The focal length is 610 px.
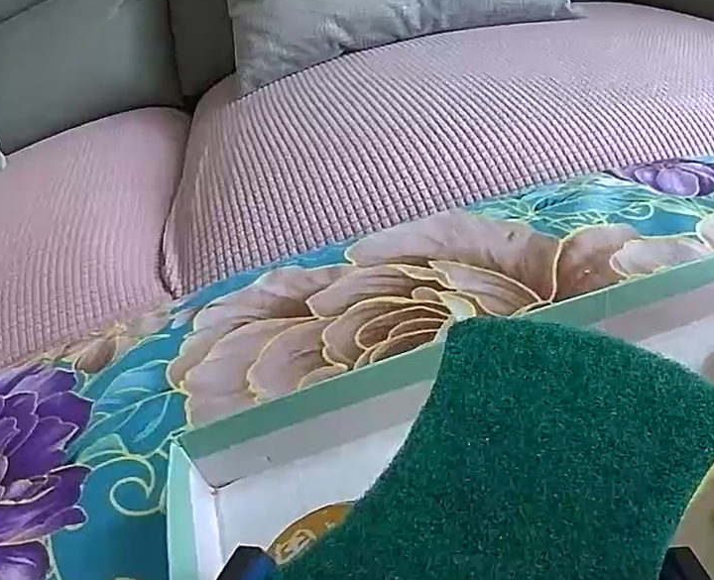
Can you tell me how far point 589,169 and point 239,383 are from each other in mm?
277

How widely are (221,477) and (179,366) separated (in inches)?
3.24

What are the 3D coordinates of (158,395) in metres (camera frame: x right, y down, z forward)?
(-0.093, 0.045, 0.270)

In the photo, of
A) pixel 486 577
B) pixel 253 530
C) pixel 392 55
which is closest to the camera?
pixel 486 577

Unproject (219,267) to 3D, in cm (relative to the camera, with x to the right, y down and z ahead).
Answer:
(-9.4, -1.7, 41.0)

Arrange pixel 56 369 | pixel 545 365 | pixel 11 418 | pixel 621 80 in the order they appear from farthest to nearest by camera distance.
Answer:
pixel 621 80 → pixel 56 369 → pixel 11 418 → pixel 545 365

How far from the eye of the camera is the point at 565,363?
132mm

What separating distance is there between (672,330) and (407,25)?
542mm

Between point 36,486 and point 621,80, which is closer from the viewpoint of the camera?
point 36,486

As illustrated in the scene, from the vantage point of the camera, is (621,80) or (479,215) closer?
(479,215)

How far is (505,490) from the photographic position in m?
0.110

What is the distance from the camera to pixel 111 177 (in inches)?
22.31

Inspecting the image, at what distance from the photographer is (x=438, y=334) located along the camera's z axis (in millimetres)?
262

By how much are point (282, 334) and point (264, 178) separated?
20.3 cm

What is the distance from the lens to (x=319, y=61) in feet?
2.152

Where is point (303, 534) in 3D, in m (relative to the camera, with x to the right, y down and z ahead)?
(-0.015, 0.063, 0.149)

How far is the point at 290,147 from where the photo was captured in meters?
0.480

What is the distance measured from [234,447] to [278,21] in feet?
1.835

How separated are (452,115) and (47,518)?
0.389m

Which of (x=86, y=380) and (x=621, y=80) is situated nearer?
(x=86, y=380)

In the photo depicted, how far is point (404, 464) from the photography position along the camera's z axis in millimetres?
120

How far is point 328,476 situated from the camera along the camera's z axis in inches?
8.32

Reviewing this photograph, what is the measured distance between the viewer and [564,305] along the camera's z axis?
0.709 ft
